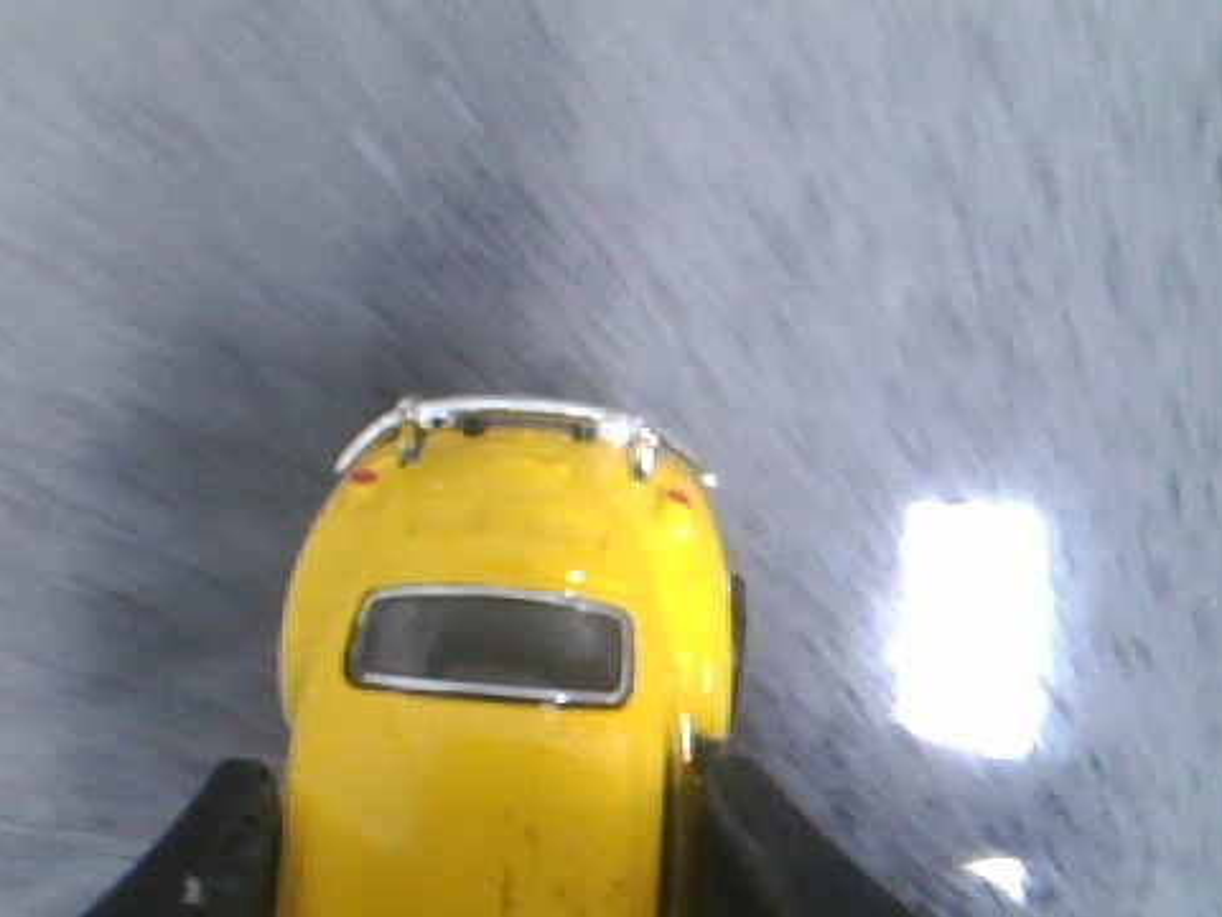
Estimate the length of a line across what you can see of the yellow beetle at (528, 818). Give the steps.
Actual span ≈ 3.4 cm
Edges: (283, 803), (687, 829)
Span in pixels = √((687 − 283)² + (829 − 803)²) = 405 px
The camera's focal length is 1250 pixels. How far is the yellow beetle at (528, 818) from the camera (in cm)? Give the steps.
Distance = focal length × actual span / span in pixels = 1250 × 3.4 / 405 = 10.5 cm
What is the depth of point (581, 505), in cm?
11.4
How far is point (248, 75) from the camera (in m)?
0.159
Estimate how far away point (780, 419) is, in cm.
15.4
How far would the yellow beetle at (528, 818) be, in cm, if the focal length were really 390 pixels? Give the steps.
Distance = focal length × actual span / span in pixels = 390 × 3.4 / 405 = 3.3 cm
